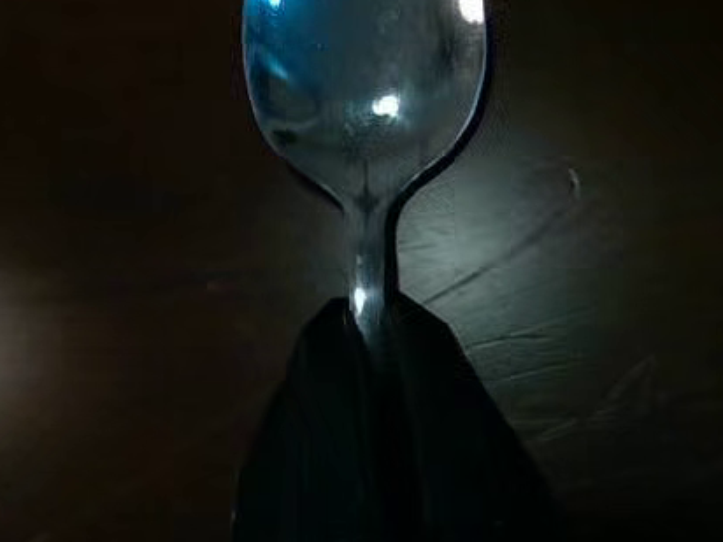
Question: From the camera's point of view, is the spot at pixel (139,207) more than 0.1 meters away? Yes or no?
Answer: yes

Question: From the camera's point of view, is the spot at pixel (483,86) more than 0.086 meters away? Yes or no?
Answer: yes

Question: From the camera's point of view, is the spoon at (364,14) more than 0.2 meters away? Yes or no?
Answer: no

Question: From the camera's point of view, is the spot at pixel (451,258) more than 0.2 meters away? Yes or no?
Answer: no

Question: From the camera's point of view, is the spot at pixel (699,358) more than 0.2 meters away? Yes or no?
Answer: no

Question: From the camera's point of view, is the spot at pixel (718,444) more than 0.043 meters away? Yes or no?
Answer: yes

